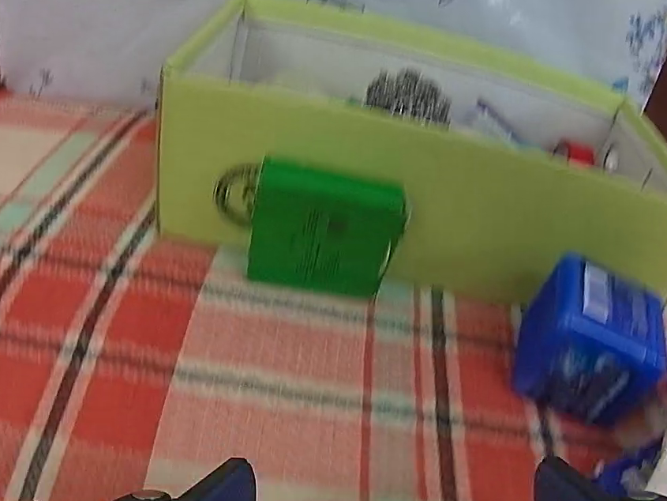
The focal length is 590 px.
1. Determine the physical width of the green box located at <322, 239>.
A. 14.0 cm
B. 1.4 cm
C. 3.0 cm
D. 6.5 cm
D
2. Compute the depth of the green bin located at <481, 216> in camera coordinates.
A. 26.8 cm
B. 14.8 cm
A
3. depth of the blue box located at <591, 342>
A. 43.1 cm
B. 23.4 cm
B
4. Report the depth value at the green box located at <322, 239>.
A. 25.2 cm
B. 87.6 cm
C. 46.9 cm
A
